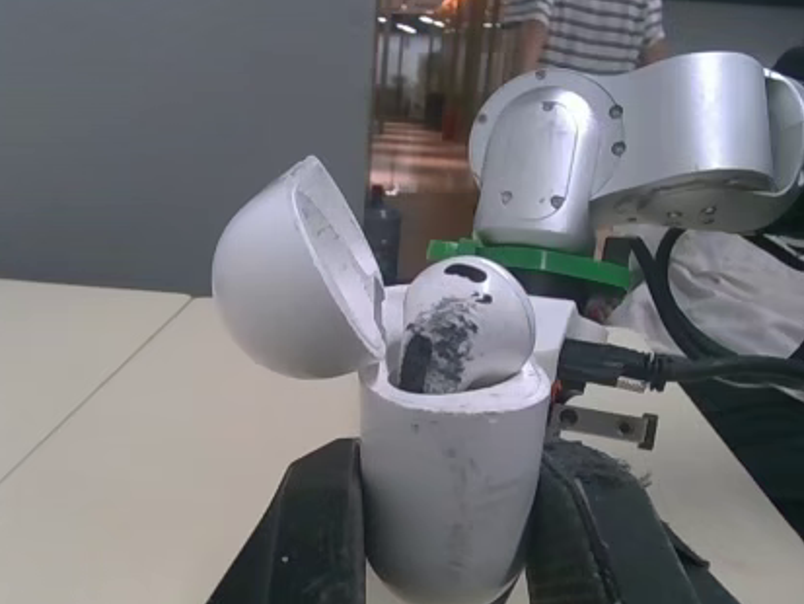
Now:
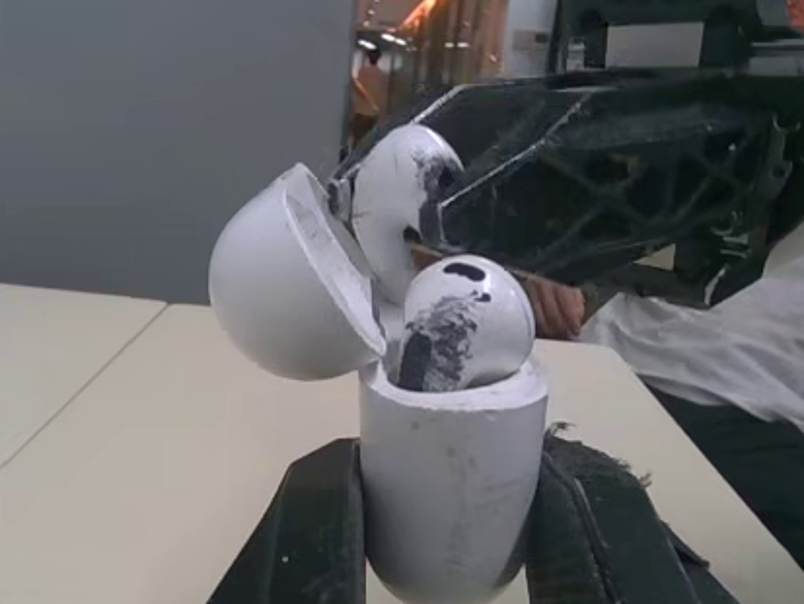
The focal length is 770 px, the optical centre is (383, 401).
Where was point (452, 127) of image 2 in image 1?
moved
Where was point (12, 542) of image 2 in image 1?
[30, 534]
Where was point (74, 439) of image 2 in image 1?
[94, 433]
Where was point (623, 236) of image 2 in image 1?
moved
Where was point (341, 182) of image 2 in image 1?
moved
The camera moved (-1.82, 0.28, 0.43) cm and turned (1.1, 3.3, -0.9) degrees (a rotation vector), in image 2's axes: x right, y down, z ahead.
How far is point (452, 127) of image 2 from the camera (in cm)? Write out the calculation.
In image 1: it moved, so can't triangulate
Depth ~ 10.7 cm
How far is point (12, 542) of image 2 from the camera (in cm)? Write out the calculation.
In image 1: (30, 534)
Lens distortion: small
Without the rotation = (30, 534) rotated by (-1.1, -3.3, 0.9) degrees = (-29, 547)
Disparity in x = -29 - 12 = -41 px
Pixels from centre = -29 - 383 = -412 px
Depth = (focal length * move right - pixels from centre * move ahead) / disparity = (770 * (-1.82) - (-412) * 0.43) / (-41) = (-1401.4 - (-177.16)) / (-41) = -1224.24 / (-41) = 29.9 cm
